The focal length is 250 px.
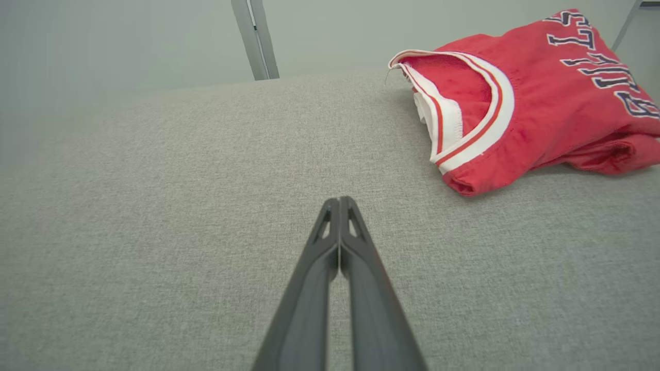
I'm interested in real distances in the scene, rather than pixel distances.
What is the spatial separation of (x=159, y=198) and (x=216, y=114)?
142mm

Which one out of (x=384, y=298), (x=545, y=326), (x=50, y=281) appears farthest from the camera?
(x=50, y=281)

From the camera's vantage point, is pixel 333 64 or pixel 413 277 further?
pixel 333 64

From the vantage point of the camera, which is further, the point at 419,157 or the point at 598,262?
the point at 419,157

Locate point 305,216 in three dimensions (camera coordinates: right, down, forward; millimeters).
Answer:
(-18, 24, 194)

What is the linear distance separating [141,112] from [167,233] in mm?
266

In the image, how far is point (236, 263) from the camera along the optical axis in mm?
175

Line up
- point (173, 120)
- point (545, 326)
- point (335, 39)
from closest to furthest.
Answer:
point (545, 326) < point (173, 120) < point (335, 39)

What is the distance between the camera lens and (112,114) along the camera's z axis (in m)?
0.375

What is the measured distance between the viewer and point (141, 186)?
23.4 cm

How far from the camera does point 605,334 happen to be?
0.128m

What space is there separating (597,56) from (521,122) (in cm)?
13.6

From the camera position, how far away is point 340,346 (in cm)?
14.0

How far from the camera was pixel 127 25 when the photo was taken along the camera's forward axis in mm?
641

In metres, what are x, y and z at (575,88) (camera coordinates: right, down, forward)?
(0.192, -0.075, 0.191)

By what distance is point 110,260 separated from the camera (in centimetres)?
18.5

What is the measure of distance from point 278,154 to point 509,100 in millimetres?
201

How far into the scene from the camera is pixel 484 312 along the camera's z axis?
0.469 feet

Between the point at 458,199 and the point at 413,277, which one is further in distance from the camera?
the point at 458,199

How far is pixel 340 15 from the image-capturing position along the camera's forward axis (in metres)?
0.638

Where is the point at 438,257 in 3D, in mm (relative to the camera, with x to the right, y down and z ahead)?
(70, 47, 165)

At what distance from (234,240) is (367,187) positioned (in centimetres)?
10.9

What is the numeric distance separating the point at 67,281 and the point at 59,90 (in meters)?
0.954
